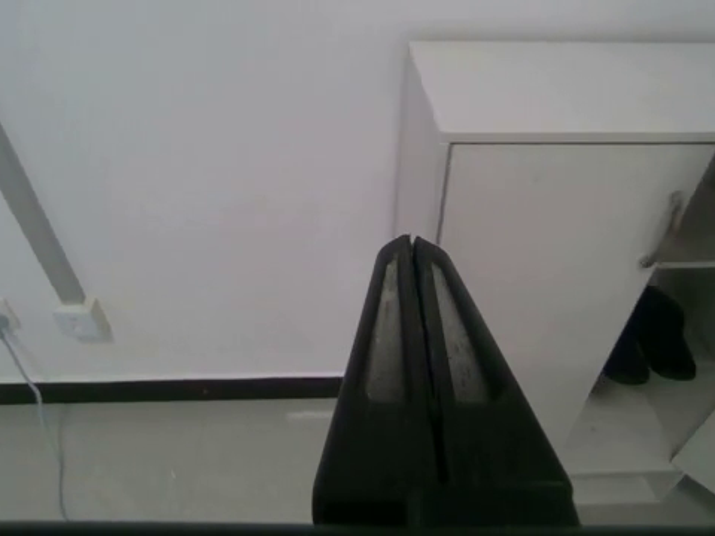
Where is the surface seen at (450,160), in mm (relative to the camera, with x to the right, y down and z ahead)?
(75, -86, 388)

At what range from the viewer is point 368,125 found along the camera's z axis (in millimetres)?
644

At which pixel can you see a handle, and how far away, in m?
(668, 231), 0.447 m

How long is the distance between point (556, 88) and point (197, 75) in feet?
1.36

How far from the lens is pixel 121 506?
87.2cm

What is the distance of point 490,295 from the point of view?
0.49 metres

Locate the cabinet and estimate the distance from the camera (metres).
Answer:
[569,90], 0.454 metres

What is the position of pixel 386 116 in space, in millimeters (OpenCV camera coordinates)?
(38, -197, 637)

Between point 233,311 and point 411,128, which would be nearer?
point 411,128

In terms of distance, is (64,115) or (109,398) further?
(109,398)

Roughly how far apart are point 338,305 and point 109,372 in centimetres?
48.1

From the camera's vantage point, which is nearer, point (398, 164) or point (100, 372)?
point (398, 164)

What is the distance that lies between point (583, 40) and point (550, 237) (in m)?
0.31

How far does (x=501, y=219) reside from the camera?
0.43 m

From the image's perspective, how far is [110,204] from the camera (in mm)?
710

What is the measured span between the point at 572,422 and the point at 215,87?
2.176 ft

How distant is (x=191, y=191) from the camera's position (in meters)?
0.70

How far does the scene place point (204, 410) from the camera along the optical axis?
989mm

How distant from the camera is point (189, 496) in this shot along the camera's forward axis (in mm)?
881
